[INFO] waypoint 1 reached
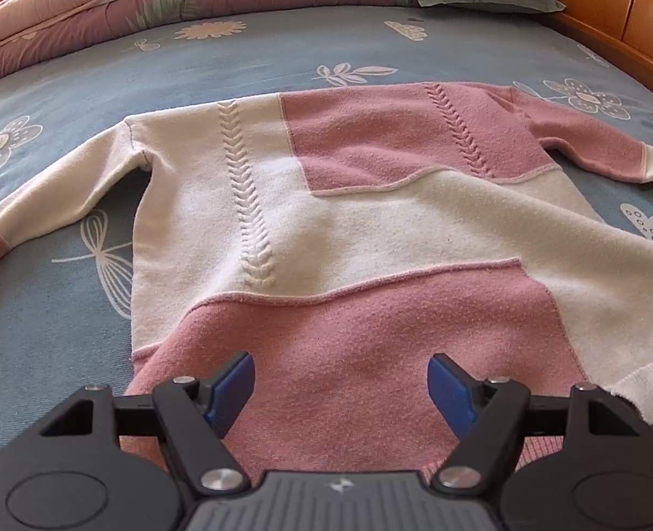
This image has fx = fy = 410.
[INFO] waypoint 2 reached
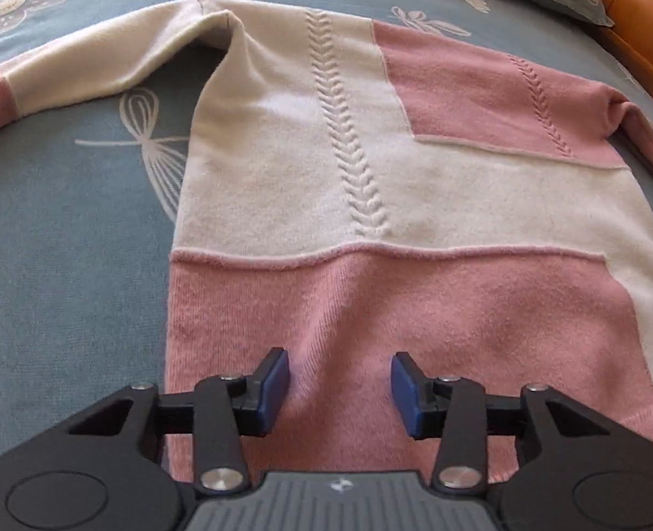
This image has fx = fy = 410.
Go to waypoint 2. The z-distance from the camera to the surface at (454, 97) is 12.4 inches.
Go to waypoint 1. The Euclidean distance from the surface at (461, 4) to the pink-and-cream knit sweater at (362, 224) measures 32.2 inches.
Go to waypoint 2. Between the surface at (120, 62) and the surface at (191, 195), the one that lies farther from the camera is the surface at (120, 62).
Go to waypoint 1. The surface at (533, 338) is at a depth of 9.3 inches.
